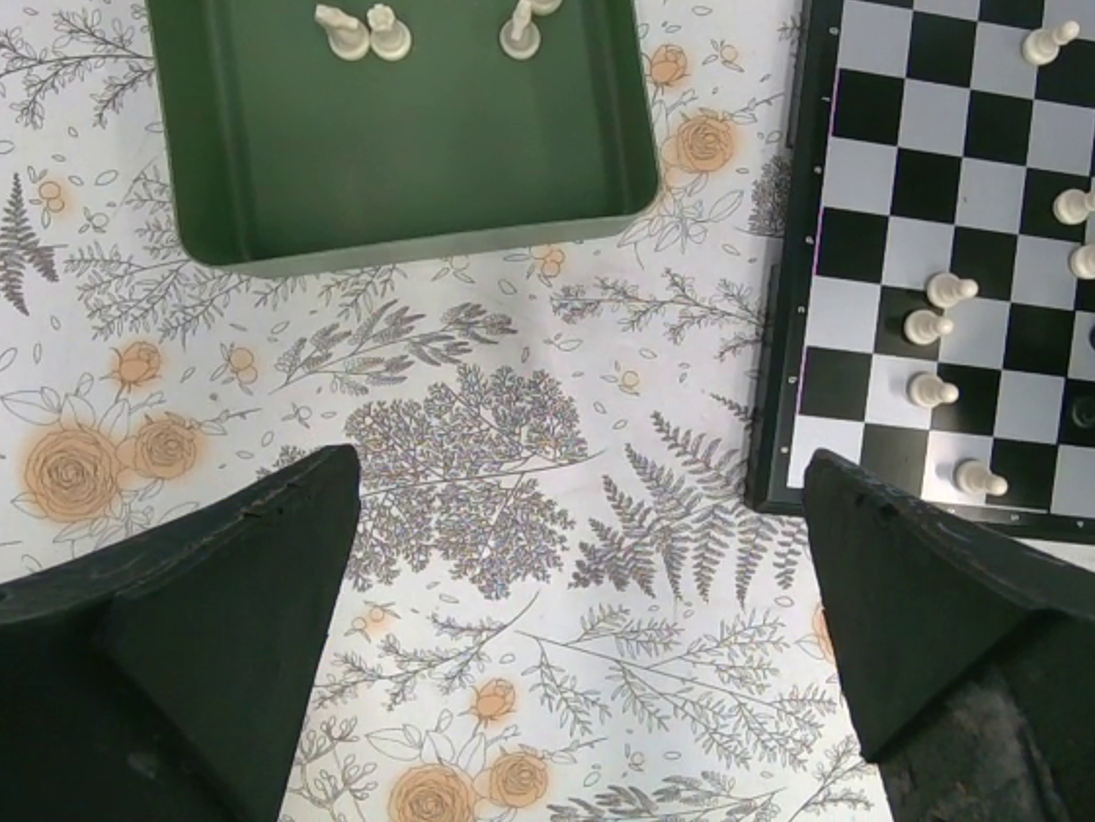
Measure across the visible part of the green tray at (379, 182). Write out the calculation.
True size ≈ 18.8 cm
Edges: (158, 89), (635, 28)
Size in pixels = √((635 - 158)² + (89 - 28)²) = 481 px
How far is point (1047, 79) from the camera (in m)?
0.35
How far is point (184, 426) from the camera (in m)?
0.34
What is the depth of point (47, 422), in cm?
33.3
